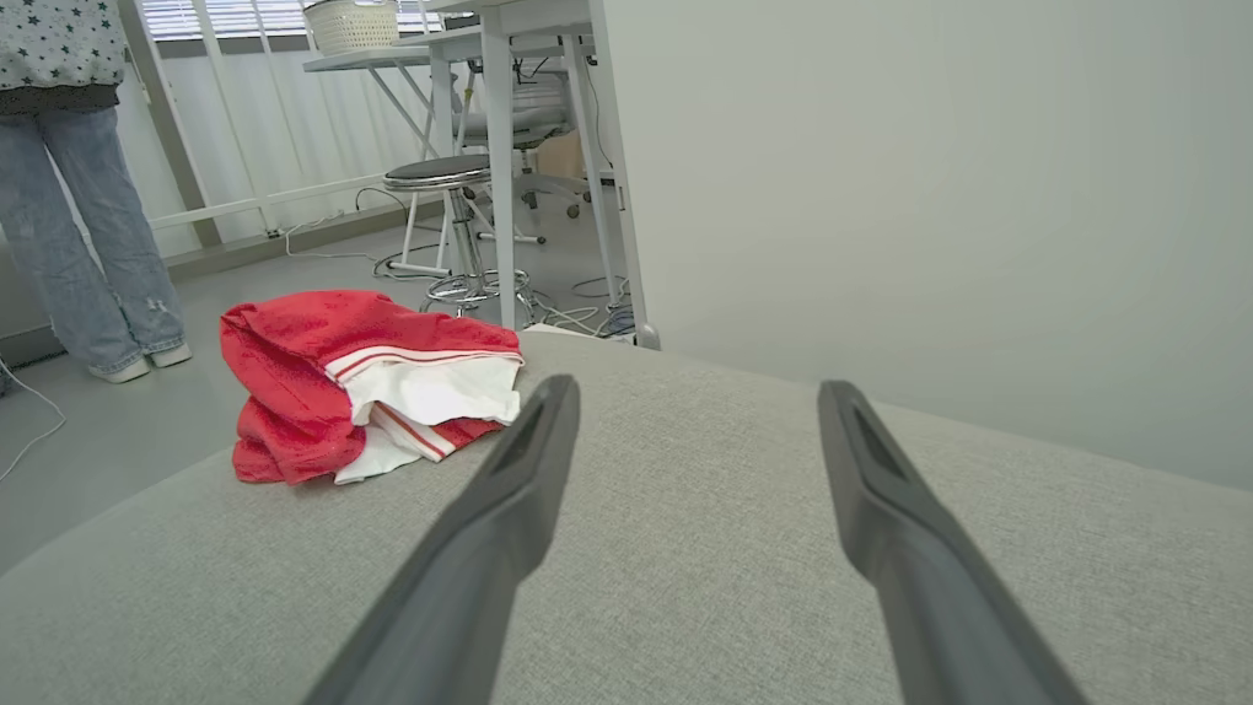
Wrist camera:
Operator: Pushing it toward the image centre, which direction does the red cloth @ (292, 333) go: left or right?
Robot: Right.
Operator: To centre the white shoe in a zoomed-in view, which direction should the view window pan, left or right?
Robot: Left.
